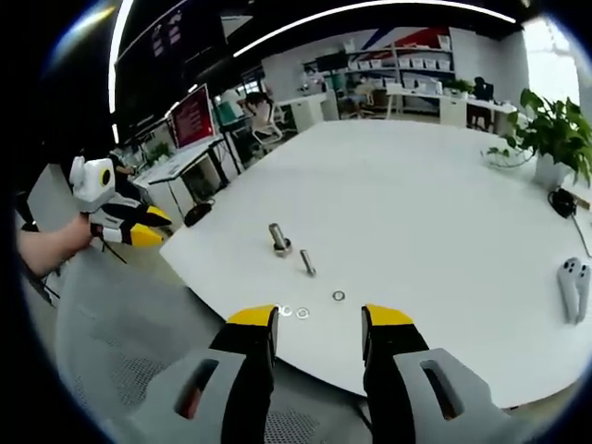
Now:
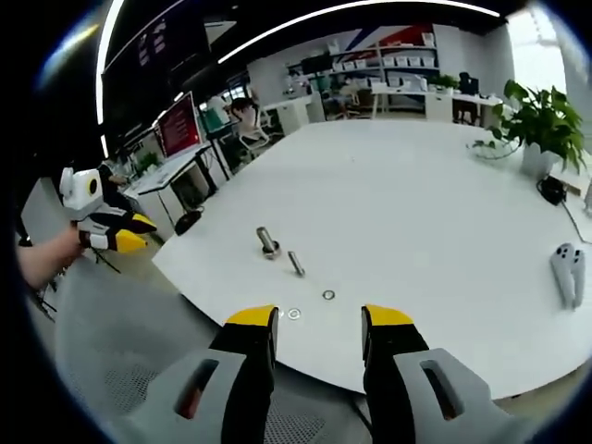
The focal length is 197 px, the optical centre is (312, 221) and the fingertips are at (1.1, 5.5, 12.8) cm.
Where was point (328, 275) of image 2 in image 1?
[338, 274]
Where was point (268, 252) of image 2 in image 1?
[279, 250]
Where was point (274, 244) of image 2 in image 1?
[285, 241]
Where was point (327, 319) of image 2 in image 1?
[335, 320]
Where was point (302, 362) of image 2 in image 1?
[305, 362]
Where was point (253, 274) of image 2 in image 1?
[263, 271]
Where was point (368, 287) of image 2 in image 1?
[378, 289]
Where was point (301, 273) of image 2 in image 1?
[311, 272]
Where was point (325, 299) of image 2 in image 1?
[335, 300]
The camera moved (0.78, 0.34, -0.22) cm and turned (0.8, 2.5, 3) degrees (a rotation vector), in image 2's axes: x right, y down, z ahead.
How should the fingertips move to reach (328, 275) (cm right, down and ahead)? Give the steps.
Same point in image 1: (338, 274)
Lens distortion: small
Without the rotation = (338, 274) rotated by (-0.8, -2.5, -3) degrees = (332, 275)
Parallax in x = 332 - 328 = 4 px, too small to triangulate
Depth by eye ~ 31.7 cm
Right of the camera ~ 2.7 cm
Down from the camera ~ 8.8 cm
From the fingertips = (right, down, depth) - fingertips = (2.7, 8.8, 31.7) - (1.1, 5.5, 12.8) = (1.6, 3.3, 18.9) cm
Would the fingertips close on that exact spot? no
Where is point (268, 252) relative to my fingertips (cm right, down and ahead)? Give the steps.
Same point in image 1: (279, 250)
Lens distortion: small
Without the rotation = (279, 250) rotated by (-0.8, -2.5, -3) degrees = (272, 255)
Parallax in x = 272 - 268 = 4 px, too small to triangulate
Depth by eye ~ 36.3 cm
Right of the camera ~ -8.3 cm
Down from the camera ~ 5.9 cm
From the fingertips = (right, down, depth) - fingertips = (-8.3, 5.9, 36.3) - (1.1, 5.5, 12.8) = (-9.4, 0.4, 23.5) cm
Would the fingertips close on that exact spot? no
